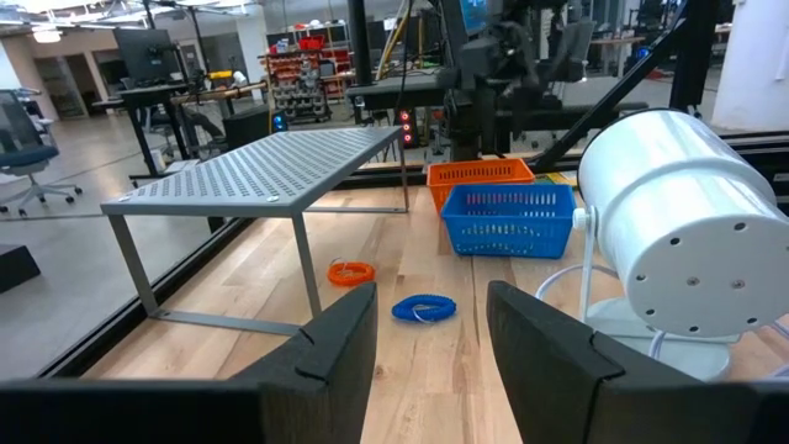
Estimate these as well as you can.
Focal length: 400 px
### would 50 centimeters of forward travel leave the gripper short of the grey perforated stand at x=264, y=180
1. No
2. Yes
1. No

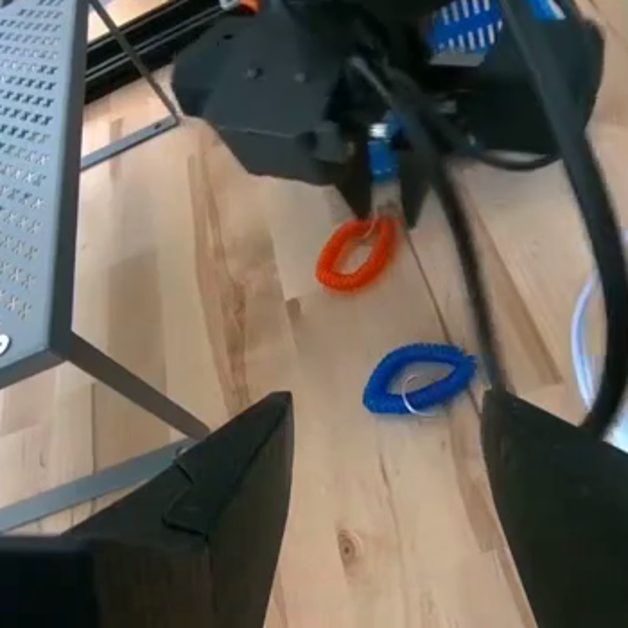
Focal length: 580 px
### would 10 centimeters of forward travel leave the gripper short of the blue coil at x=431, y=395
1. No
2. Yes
2. Yes

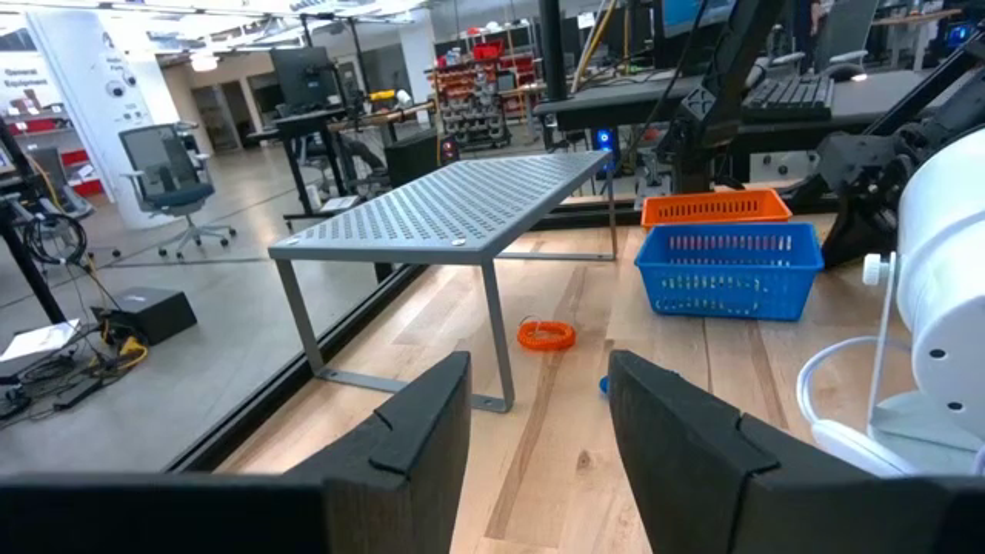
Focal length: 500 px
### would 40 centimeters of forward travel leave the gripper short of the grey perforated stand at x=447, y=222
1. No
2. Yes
1. No

